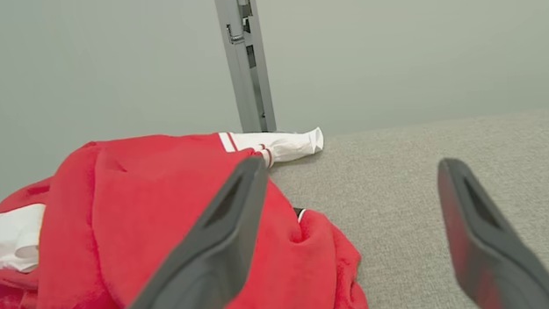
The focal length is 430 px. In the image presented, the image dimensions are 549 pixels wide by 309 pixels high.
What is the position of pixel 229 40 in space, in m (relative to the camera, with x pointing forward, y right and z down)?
(0.733, -0.073, -0.191)

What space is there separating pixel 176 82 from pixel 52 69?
0.205m

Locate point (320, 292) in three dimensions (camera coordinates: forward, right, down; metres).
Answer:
(0.233, 0.025, 0.075)

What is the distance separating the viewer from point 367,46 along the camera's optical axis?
2.398 feet

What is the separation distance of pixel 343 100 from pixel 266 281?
58.7 cm

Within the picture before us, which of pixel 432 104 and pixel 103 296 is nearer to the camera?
pixel 103 296

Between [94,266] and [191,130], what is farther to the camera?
[191,130]

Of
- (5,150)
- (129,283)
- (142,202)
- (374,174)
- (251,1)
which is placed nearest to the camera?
(129,283)

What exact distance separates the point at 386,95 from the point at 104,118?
0.508 meters

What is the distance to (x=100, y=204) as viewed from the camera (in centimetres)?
30.8

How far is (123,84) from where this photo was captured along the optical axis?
77.6 centimetres

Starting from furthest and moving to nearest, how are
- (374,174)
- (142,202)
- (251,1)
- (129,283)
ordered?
(251,1), (374,174), (142,202), (129,283)

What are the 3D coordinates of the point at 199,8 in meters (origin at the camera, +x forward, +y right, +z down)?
(0.710, -0.118, -0.237)

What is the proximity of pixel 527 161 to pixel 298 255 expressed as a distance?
0.841 ft

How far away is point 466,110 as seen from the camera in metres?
0.772

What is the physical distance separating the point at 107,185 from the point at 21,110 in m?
0.586

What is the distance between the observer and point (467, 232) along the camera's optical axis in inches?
3.07

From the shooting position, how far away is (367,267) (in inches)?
11.14

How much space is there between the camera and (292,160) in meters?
0.444

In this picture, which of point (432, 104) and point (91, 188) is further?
point (432, 104)

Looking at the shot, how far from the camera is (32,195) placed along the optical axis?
0.391 meters

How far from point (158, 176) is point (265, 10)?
45.1cm

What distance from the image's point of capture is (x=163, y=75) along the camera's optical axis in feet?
2.509
